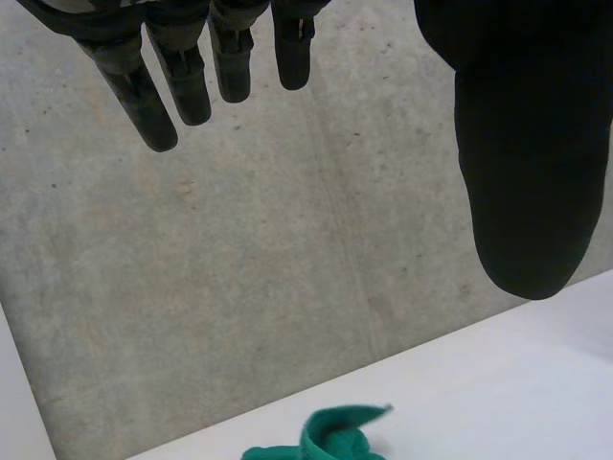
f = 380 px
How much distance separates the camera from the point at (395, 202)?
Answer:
~0.721m
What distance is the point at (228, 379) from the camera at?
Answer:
~0.663m
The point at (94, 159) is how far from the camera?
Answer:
~0.612m
